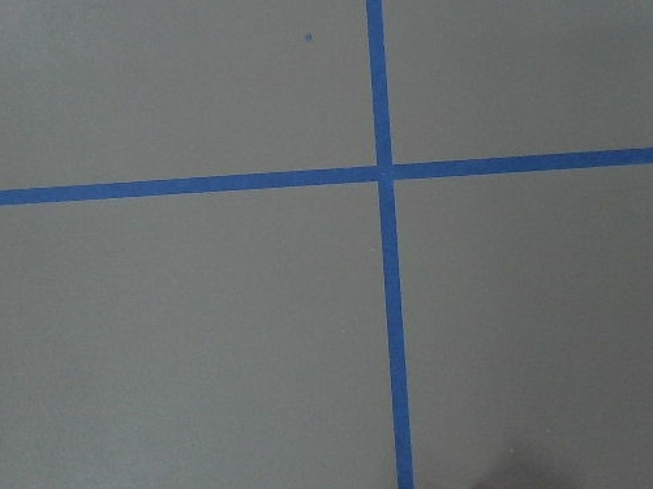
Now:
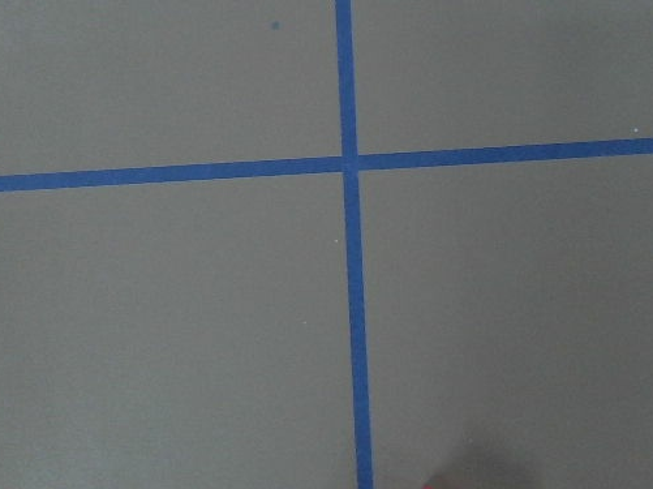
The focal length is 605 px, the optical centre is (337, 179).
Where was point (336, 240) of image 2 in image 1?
[373, 249]
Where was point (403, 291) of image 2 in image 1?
[440, 299]
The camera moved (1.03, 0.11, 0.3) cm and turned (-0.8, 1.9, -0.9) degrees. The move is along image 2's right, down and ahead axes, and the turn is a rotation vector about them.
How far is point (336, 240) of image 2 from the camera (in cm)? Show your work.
Match in image 1: (373, 249)
Lens distortion: small
With the camera's turn undone = (373, 249) rotated by (0.8, -1.9, 0.9) degrees = (352, 241)
Shift in x = 352 − 336 = 16 px
Pixels from centre = 352 − 337 = 15 px
Depth = (focal length × move right − pixels from centre × move ahead) ÷ shift = (605 × 1.03 − 15 × 0.3) ÷ 16 = (623.15 − 4.5) ÷ 16 = 618.65 ÷ 16 = 38.7 cm
